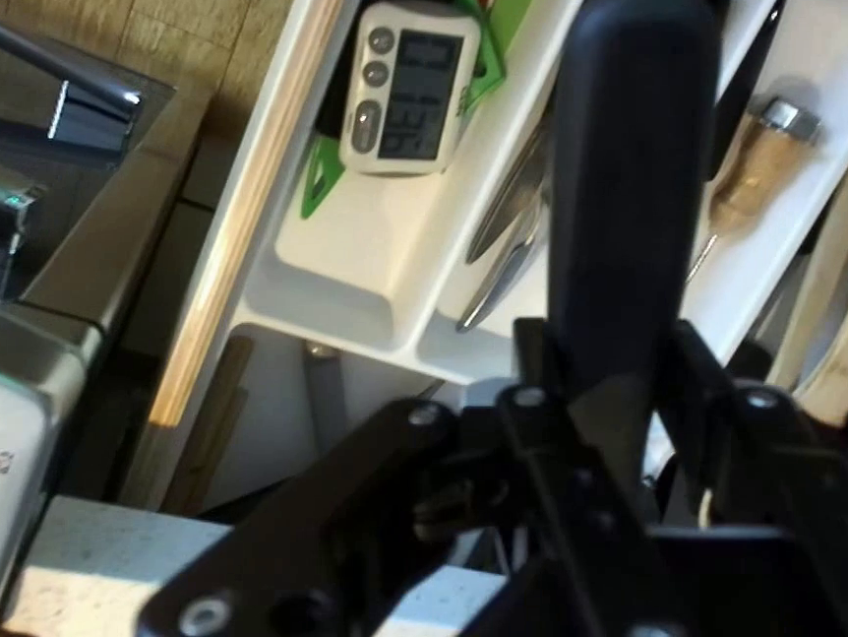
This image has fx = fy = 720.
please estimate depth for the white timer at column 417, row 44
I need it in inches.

13.2 inches.

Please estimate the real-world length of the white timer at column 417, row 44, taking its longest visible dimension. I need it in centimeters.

8.4 centimeters.

